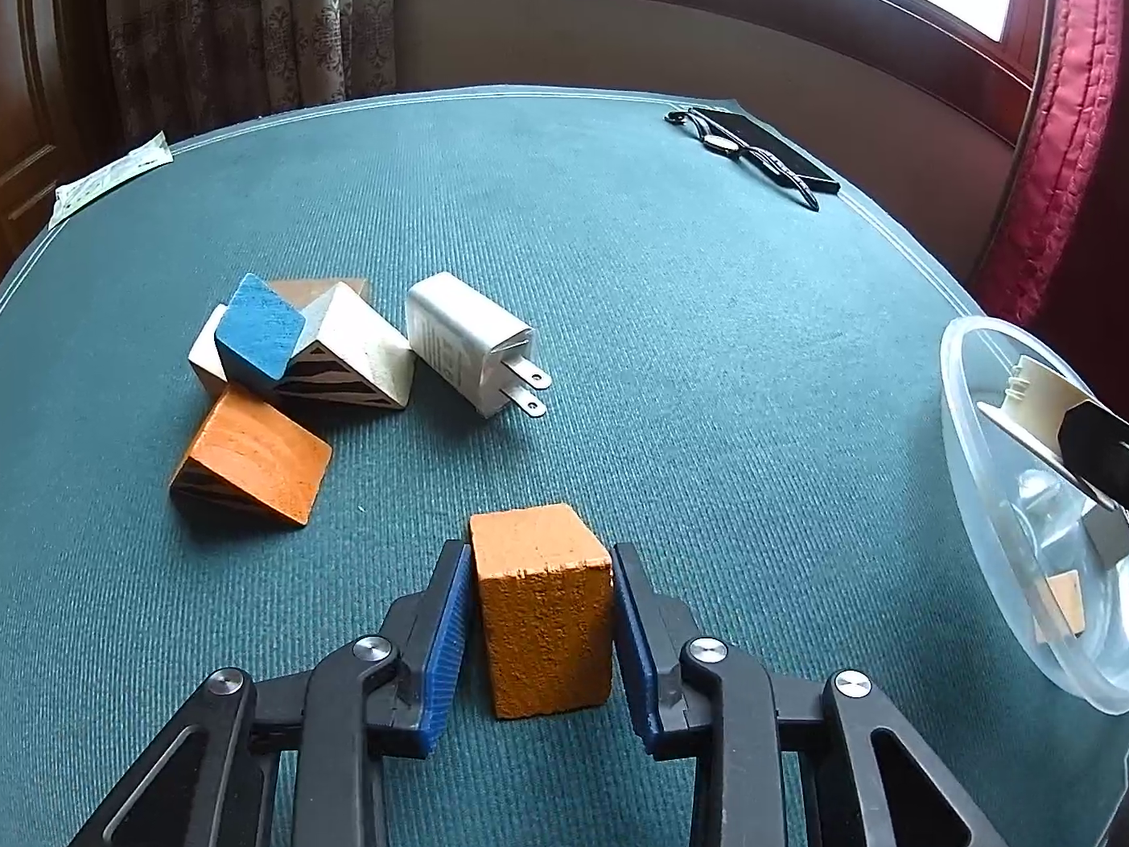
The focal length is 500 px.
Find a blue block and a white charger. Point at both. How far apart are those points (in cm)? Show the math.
Blue block: at (260, 344), depth ~ 13.2 cm
White charger: at (473, 344), depth ~ 14.5 cm
Offset across the image ~ 6.5 cm
Depth offset = 14.5 - 13.2 = 1.3 cm
Total distance = sqrt(offset across the image**2 + depth offset**2) = sqrt(6.5**2 + 1.3**2) = 6.6 cm
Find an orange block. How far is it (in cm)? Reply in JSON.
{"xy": [541, 605], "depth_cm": 10.3}
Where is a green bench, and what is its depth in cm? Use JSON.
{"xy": [697, 332], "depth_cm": 20.0}
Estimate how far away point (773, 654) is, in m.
0.119
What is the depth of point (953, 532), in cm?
14.4
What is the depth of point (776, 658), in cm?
11.8
